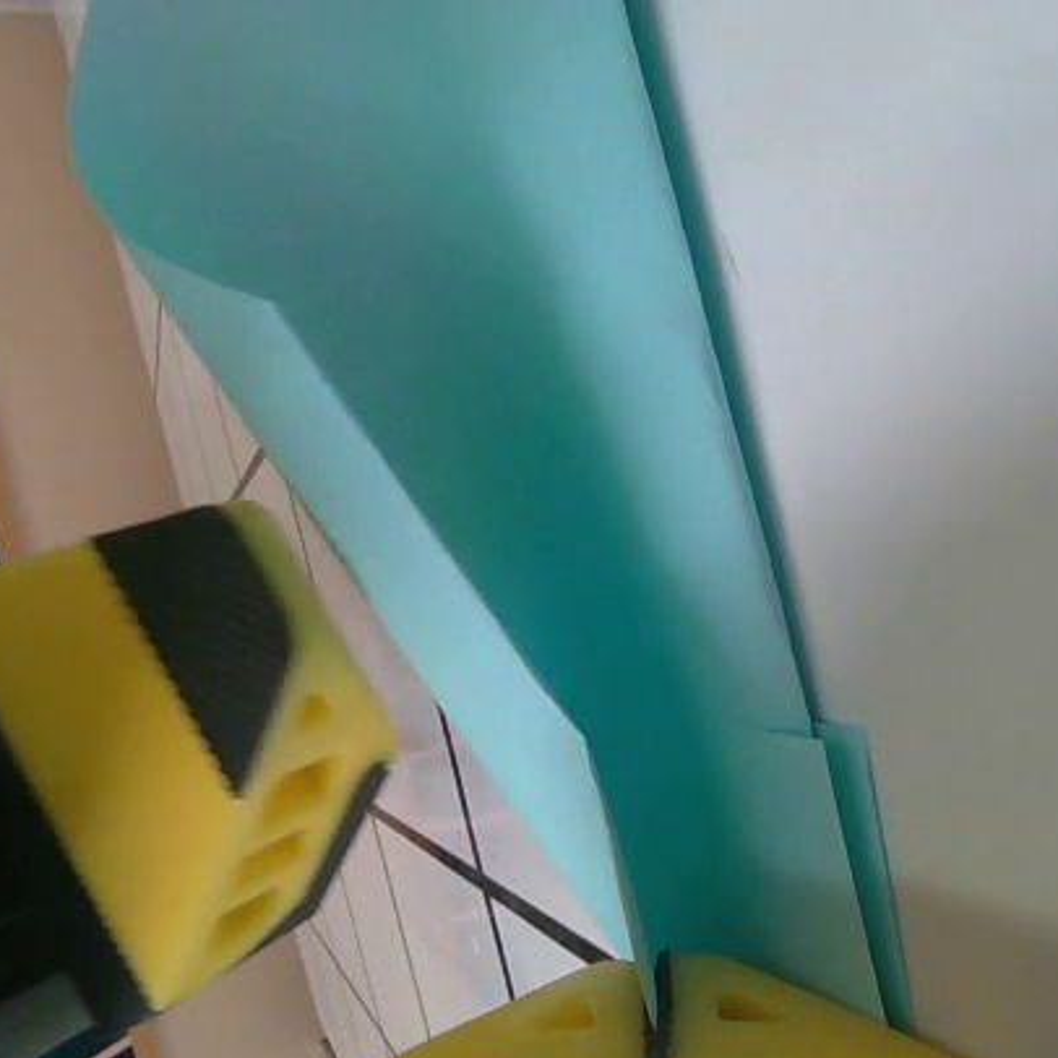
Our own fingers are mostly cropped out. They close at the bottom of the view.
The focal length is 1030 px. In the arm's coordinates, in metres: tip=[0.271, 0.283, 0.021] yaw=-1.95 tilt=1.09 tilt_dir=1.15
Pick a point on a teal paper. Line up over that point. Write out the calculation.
Teal paper: at (397, 209)
Going straight down, the gripper lands at: (757, 977)
Gap right in the image ~ -0.027 m
Gap up in the image ~ 0.067 m
Image right, in the arm's axes = (cos(yaw), sin(yaw)) = (cos(-1.95), sin(-1.95)) = (-0.370, -0.929)
Image up, in the arm's axes = (-sin(yaw), cos(yaw)) = (0.929, -0.370)
Move = gap right * image right + gap up * image up = -0.027 * (-0.370, -0.929) + 0.067 * (0.929, -0.370) = (0.072, 0.000) m
Goal = tip + move = (0.271, 0.283) + (0.072, 0.000) = (0.343, 0.283) m
Distance to move = sqrt(0.072**2 + 0.000**2) = 0.072 m
Lined up before the move (within 0.02 m)? 0.072 >= 0.02, so no
